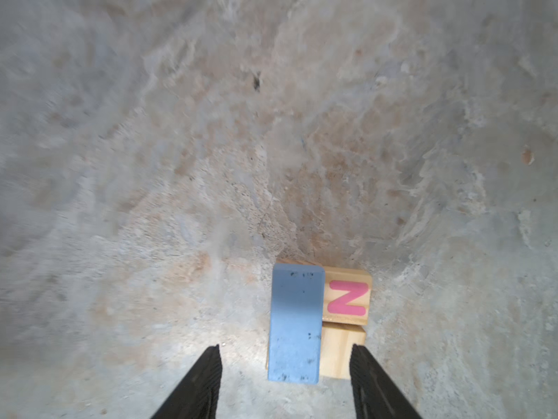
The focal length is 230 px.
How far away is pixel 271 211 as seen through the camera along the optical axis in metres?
0.16

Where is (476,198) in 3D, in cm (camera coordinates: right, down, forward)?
(12.9, -0.6, 15.0)

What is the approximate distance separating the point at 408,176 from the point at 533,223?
86 millimetres

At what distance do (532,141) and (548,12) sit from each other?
0.07m

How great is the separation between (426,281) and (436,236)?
0.094 feet

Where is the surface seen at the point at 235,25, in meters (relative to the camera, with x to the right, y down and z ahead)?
(-0.027, -0.107, 0.156)

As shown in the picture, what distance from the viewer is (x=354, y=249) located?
0.15 metres

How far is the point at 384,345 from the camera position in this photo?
0.503ft

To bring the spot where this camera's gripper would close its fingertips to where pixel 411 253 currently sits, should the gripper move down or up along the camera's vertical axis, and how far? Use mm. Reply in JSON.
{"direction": "up", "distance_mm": 29}

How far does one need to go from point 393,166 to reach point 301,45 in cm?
9.2

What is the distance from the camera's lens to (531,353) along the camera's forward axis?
14.8 cm

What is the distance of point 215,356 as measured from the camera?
8.2 cm

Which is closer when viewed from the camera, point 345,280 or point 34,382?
point 345,280

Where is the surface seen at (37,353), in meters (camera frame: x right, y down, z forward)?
(-0.172, 0.096, 0.165)

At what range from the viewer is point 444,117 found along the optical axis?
0.493 feet

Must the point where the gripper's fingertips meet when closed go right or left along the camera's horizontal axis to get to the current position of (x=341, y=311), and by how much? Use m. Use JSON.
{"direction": "right", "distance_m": 0.038}

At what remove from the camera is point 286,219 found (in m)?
0.16

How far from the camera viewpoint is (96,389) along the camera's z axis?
16.3cm

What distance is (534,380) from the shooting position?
148mm

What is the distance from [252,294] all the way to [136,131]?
12.6cm

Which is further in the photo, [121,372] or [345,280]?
[121,372]

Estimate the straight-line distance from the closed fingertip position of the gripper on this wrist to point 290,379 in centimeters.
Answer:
5.0

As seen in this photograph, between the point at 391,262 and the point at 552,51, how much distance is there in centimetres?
15.4

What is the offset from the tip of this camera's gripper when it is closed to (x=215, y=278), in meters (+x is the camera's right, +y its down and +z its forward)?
(-0.044, -0.013, 0.068)
